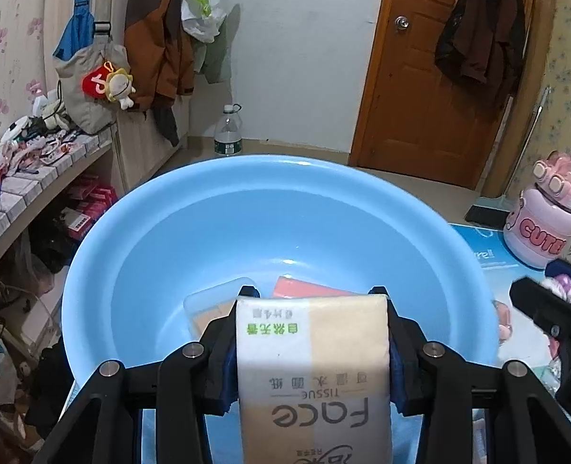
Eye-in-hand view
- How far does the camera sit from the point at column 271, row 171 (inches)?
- 10.2 in
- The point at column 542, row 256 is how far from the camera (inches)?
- 11.3 in
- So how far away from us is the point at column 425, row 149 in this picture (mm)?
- 1560 mm
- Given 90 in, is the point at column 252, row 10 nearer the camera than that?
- yes
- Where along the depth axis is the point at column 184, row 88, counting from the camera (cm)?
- 104.5 cm
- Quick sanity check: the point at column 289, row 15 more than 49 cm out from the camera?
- yes
